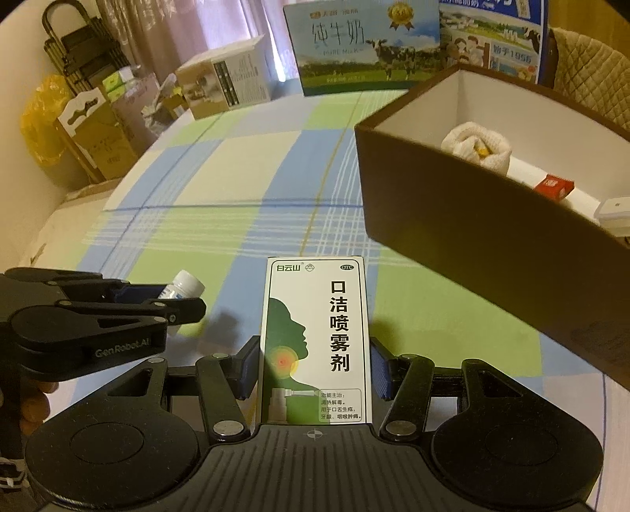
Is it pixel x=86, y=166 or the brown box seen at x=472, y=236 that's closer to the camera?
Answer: the brown box seen at x=472, y=236
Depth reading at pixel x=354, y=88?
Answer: 48.9 cm
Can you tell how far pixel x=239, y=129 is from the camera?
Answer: 48.1 cm
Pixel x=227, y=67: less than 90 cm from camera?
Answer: yep
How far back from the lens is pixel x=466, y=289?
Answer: 23.0 cm
